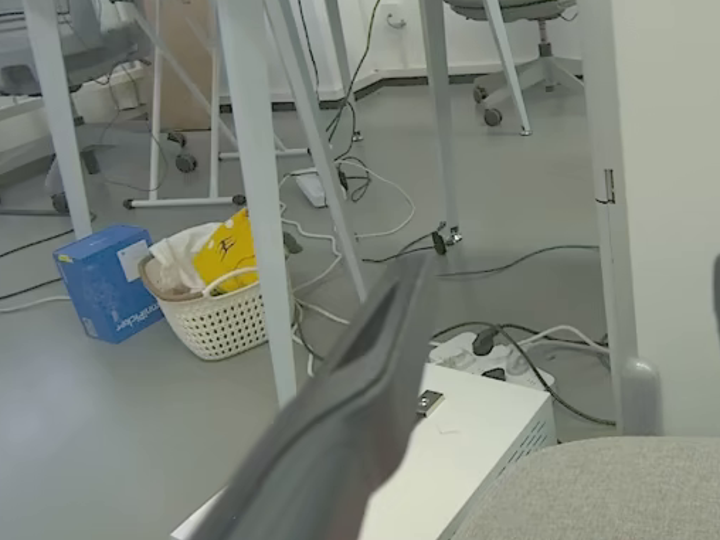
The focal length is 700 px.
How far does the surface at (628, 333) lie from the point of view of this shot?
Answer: 66.7 cm
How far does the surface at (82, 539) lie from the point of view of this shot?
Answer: 108.9 cm
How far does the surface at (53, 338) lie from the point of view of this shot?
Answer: 170.2 cm
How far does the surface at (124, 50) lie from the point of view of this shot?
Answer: 246.5 cm
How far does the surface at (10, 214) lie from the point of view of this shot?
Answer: 263.8 cm
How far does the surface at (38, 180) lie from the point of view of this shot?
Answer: 286.4 cm
